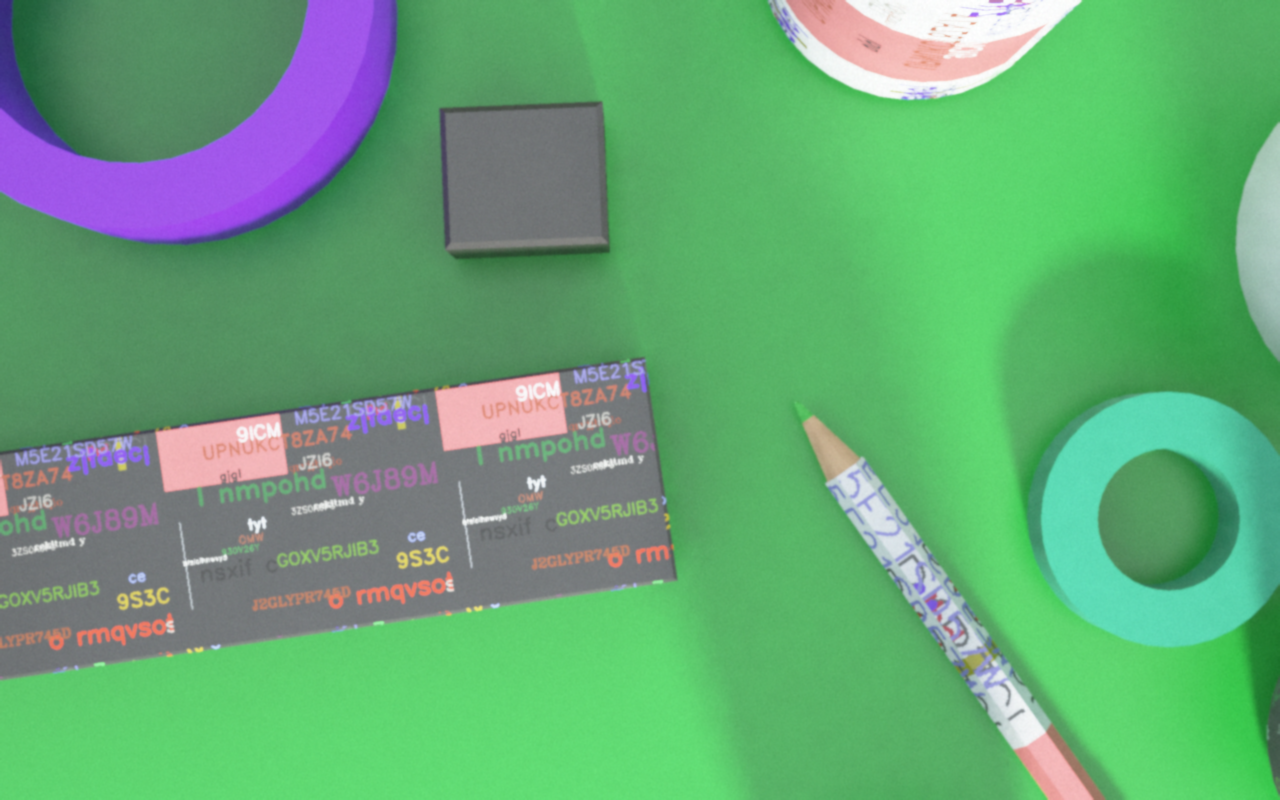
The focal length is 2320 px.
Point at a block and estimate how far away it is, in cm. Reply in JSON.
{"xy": [524, 180], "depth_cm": 50.6}
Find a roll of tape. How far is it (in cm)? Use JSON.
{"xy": [1232, 553], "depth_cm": 52.1}
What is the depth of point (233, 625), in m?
0.50
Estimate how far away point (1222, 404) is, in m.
0.52
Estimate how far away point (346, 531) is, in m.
0.50
